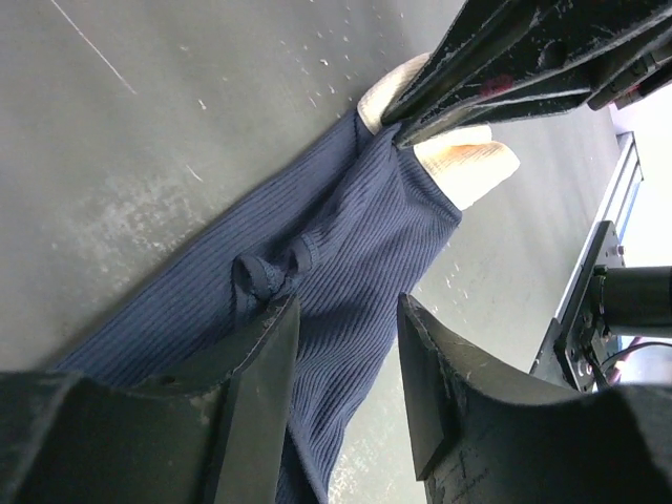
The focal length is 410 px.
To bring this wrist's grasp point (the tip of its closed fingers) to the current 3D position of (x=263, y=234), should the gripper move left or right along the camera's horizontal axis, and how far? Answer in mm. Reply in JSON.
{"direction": "left", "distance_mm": 29}

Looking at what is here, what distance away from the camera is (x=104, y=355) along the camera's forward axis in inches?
4.35

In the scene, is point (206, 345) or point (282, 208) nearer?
point (206, 345)

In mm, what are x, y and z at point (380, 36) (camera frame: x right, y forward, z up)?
(20, 208, 110)

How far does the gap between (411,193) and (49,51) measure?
14.3cm

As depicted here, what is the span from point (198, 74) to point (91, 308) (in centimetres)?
8.4

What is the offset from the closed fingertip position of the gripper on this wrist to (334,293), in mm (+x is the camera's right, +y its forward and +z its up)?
(-4, 13, 3)

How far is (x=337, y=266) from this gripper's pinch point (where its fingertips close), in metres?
0.02

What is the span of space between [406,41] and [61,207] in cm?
18.9

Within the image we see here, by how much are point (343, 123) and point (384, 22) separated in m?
0.07

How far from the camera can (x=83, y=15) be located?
117mm

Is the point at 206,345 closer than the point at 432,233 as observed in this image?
Yes

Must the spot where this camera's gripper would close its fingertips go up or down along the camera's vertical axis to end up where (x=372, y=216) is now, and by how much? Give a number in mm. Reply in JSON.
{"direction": "up", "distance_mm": 34}

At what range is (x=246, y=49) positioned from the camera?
0.15 metres

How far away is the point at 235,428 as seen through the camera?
7.5 centimetres

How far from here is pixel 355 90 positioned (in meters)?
0.19

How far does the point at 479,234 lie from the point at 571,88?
0.12 metres

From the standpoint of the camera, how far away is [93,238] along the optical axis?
0.12m

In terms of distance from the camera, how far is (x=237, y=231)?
14.1 centimetres

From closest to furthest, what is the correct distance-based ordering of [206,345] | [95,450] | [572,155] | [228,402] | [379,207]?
[95,450] < [228,402] < [206,345] < [379,207] < [572,155]

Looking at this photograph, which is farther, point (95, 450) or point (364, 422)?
point (364, 422)

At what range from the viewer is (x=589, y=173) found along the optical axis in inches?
16.87

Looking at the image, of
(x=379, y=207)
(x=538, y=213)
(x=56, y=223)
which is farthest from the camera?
(x=538, y=213)

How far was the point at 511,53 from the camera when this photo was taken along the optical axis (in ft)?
0.43

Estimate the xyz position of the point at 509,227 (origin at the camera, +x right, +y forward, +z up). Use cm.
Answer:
(12.0, 29.2, 1.8)

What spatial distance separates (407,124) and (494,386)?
13.3 cm

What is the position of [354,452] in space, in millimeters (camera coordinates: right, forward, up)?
(6, 176, -86)
